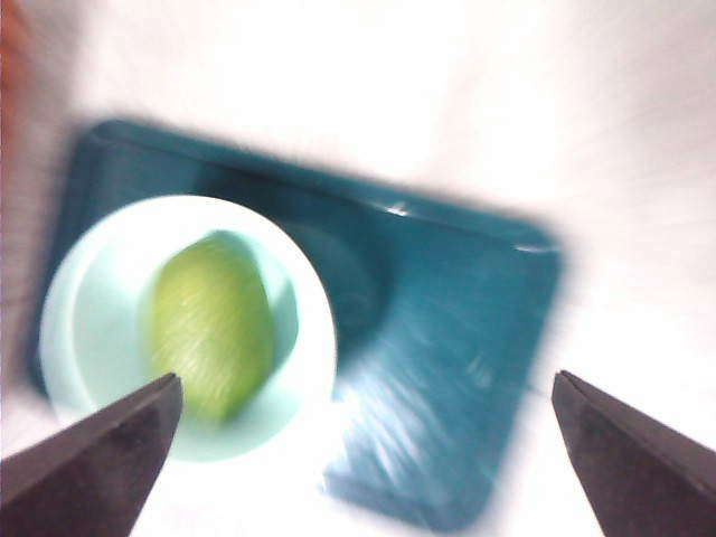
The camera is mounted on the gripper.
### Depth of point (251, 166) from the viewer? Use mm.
248 mm

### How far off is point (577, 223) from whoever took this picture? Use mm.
232 mm

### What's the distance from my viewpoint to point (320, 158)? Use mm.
245 mm

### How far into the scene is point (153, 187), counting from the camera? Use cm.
25.6 cm

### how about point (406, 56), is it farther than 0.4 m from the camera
nope

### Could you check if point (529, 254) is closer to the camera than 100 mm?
nope

